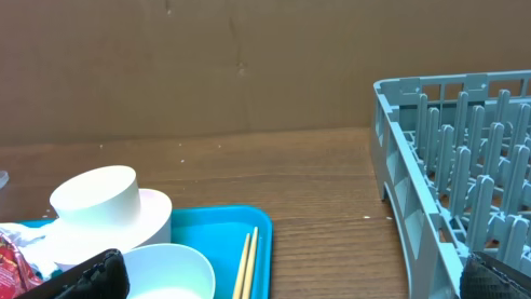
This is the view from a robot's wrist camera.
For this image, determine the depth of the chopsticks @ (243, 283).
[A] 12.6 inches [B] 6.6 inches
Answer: [A]
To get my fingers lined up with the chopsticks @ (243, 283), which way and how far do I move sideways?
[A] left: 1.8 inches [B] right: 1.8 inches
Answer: [A]
